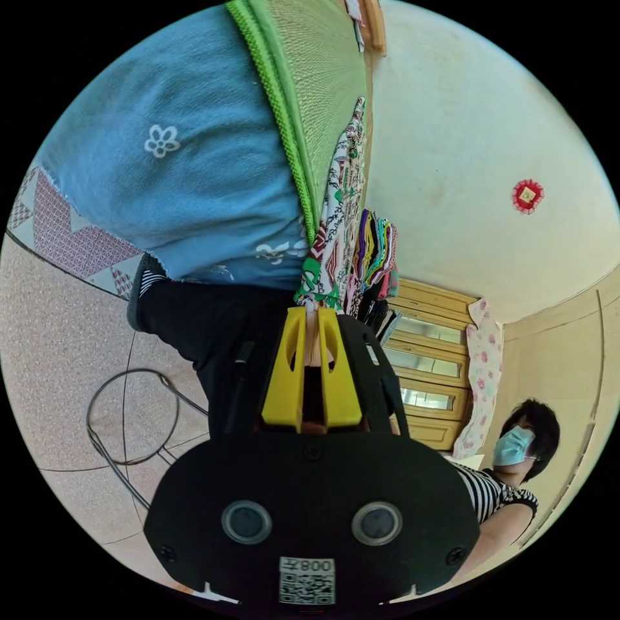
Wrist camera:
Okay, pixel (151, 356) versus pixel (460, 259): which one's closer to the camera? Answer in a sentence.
Pixel (151, 356) sits closer.
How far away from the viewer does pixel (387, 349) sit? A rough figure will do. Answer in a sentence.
It's roughly 8ft from the lens.
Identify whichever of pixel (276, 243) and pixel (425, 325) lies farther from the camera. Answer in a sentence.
My answer is pixel (425, 325).
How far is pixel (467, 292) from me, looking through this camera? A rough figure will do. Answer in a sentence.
Pixel (467, 292) sits about 7ft away.
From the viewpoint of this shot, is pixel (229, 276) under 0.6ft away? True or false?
false
